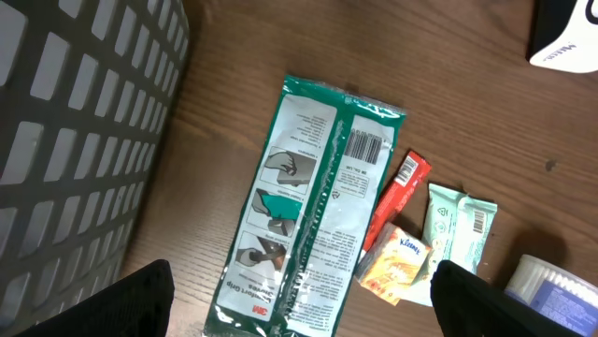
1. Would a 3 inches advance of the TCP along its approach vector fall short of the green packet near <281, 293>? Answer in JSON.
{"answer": true}
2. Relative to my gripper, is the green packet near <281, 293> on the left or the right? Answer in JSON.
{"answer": "left"}
